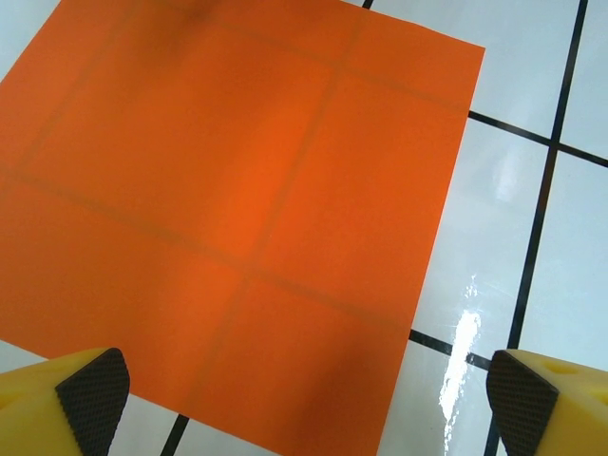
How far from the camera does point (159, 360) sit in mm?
130

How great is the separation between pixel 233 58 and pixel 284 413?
0.483 ft

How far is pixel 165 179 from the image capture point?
149mm

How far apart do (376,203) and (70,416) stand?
0.118 m

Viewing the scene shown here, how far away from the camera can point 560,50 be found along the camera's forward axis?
0.587 feet

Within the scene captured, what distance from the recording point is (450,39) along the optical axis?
0.177 m

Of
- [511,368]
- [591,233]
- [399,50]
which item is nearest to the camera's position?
[511,368]

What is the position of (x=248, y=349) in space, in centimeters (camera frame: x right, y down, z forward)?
(-1.9, 4.2, 13.2)

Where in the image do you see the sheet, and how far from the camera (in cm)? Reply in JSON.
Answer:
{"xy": [237, 218], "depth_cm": 14.6}

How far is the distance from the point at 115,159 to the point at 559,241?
0.596 feet

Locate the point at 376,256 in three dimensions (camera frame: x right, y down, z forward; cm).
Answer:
(2.8, 1.0, 14.4)

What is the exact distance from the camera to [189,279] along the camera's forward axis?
138 millimetres

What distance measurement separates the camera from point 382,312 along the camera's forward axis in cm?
13.8

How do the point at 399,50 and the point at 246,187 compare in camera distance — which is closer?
the point at 246,187

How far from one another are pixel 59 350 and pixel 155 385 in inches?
1.42

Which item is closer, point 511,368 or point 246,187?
point 511,368

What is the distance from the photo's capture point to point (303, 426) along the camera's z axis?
0.411 feet

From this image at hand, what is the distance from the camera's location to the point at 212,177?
15.0 centimetres
